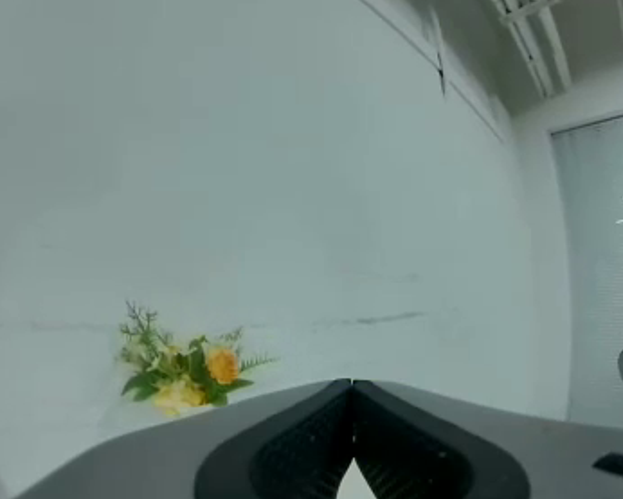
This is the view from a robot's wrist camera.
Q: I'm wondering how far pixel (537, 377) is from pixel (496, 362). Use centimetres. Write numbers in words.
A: One hundred four centimetres.
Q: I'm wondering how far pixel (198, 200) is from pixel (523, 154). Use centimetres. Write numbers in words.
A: Two hundred fifty-six centimetres.
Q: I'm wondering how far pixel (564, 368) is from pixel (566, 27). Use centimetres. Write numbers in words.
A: Three hundred eleven centimetres.
